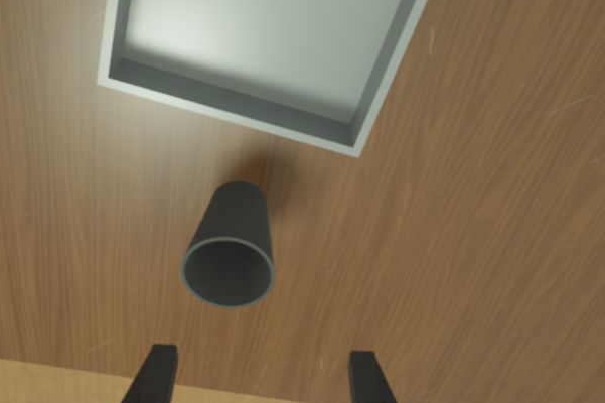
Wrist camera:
remaining TCP advance to the point at [180, 209] - 13 inches.
the tray at [266, 38] forward distance from tips along the tool axis - 13 inches.
TCP lateral offset to the point at [496, 226] - 8 inches right.
the cup at [232, 261] left or right of hand - Left.
sideways alignment to the point at [180, 209] - 4 inches left.
